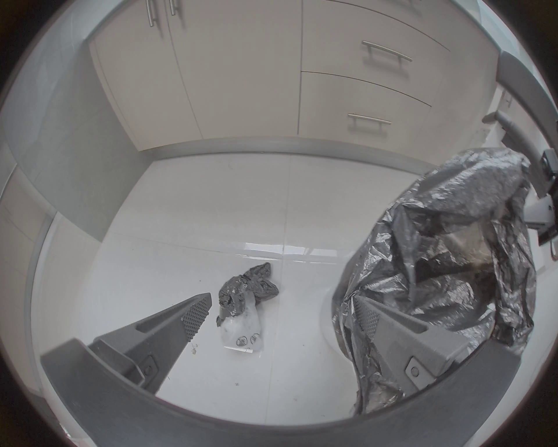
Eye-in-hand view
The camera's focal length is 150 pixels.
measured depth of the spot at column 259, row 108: 42 cm
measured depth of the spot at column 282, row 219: 45 cm
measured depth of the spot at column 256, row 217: 45 cm
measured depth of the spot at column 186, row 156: 65 cm
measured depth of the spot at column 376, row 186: 52 cm
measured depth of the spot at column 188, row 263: 38 cm
